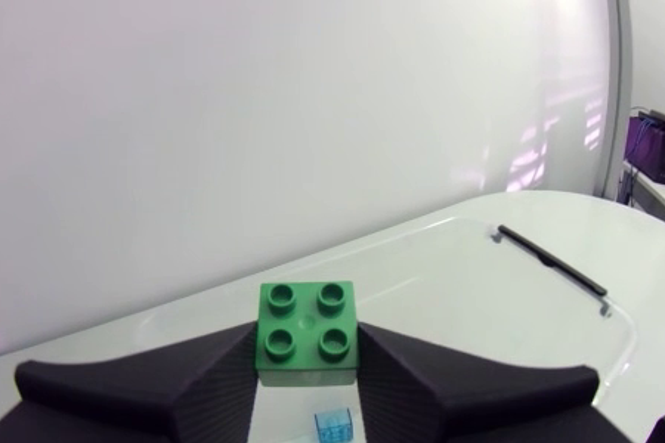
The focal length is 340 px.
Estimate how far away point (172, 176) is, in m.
0.42
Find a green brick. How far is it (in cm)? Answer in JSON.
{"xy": [306, 352], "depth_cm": 9.6}
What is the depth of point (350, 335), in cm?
9.8
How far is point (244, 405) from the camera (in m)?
0.08
